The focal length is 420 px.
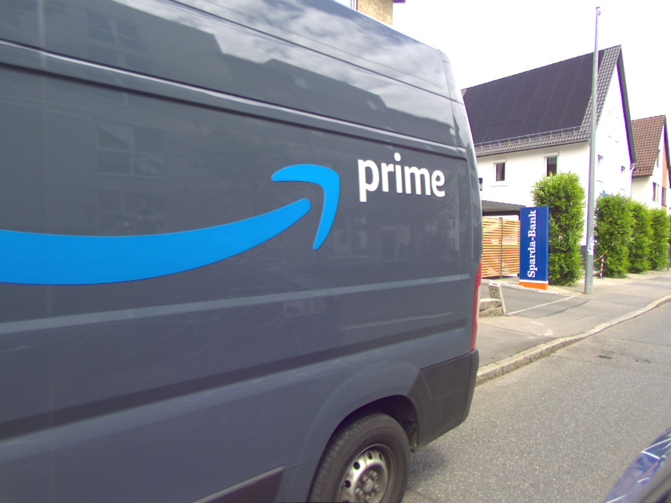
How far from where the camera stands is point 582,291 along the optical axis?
12739 mm

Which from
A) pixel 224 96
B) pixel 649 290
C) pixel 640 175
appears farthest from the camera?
pixel 640 175

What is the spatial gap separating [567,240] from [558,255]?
54 cm

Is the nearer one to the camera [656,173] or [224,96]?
[224,96]

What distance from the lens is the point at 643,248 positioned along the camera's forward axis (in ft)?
72.3

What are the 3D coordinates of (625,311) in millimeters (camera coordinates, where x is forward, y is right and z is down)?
(9931, 6718, 1343)

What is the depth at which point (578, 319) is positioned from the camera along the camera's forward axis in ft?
28.3

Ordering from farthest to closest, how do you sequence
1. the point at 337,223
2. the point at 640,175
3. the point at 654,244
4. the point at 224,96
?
the point at 640,175 > the point at 654,244 > the point at 337,223 > the point at 224,96

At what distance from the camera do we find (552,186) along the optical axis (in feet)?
45.6

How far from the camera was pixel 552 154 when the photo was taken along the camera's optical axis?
24616 millimetres

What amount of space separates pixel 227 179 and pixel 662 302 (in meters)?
13.5

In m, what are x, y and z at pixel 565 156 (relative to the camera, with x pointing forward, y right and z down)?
(24.12, 13.06, -5.19)

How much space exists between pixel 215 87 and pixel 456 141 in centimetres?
152

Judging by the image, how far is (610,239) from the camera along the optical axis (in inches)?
746

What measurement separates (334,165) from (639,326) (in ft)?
29.3

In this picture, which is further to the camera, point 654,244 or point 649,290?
point 654,244

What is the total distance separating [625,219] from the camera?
18.7 metres

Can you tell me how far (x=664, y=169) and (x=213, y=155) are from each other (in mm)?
46216

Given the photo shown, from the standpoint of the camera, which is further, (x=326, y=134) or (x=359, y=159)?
(x=359, y=159)

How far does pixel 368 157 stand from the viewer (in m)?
1.86

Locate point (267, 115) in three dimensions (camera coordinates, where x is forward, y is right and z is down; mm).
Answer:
(1550, -260, -493)

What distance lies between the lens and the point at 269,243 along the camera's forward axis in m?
1.53

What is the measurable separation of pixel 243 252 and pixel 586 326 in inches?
321
